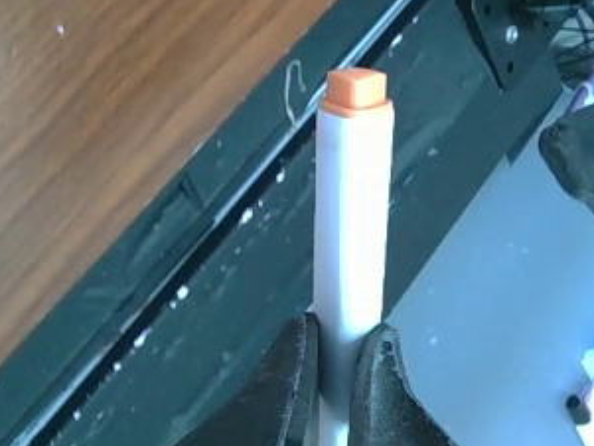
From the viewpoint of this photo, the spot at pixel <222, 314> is 0.34 metres away.
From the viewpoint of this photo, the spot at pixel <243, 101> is 0.32 metres away.
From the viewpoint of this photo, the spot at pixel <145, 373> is 0.32 metres away.
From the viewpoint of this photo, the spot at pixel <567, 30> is 0.45 metres away.
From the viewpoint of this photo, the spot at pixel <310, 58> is 0.34 metres away.
